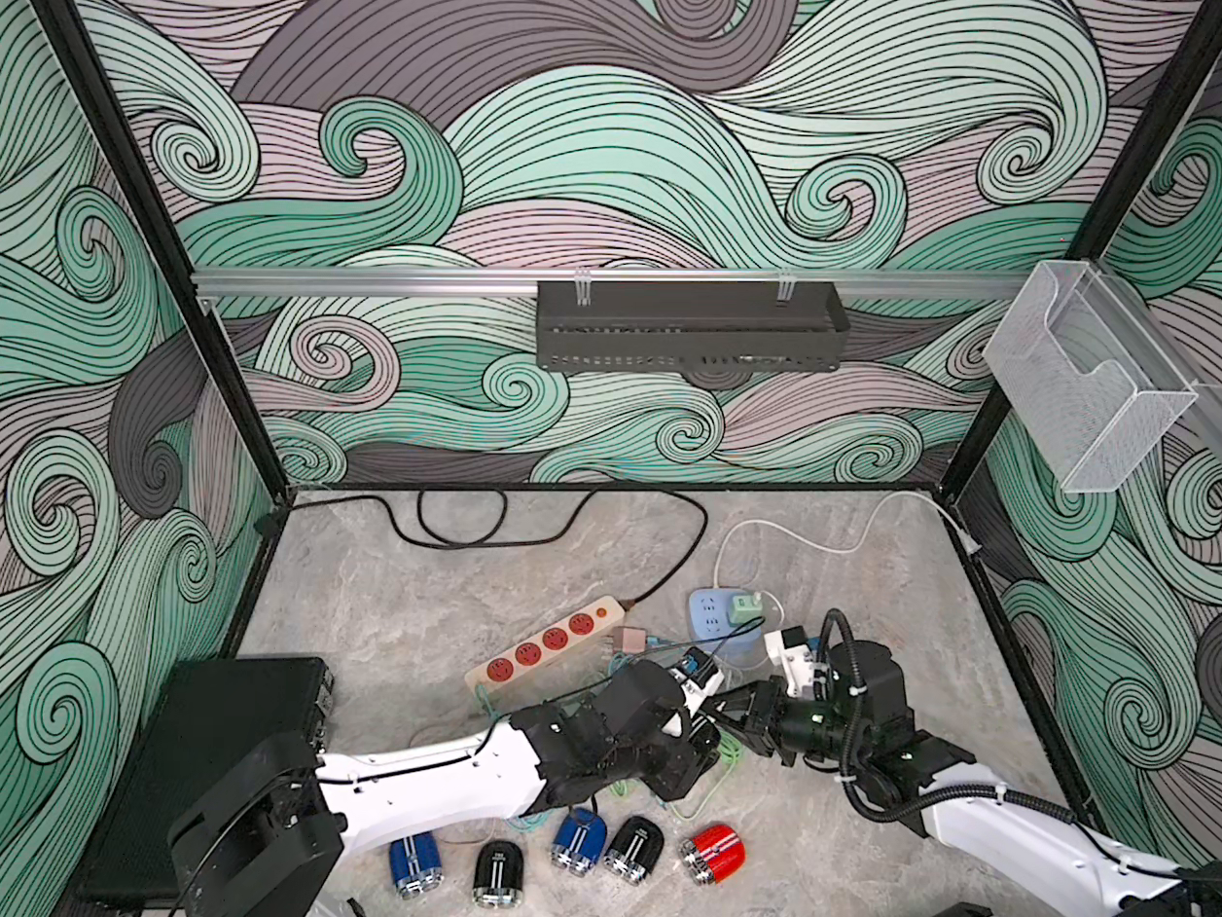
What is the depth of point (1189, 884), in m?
0.446
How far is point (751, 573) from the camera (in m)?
1.118
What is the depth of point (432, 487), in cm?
123.4
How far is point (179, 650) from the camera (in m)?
0.984
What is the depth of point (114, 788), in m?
0.844
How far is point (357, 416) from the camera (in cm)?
116.0
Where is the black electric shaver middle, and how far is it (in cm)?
(636, 845), 82.0 cm
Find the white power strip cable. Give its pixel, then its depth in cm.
(970, 544), 119.0 cm
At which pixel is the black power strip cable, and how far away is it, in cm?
(449, 514), 120.8 cm
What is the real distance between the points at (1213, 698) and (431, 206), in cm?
107.6
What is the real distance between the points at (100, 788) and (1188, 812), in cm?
124.3
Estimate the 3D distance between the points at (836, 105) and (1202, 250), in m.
0.432
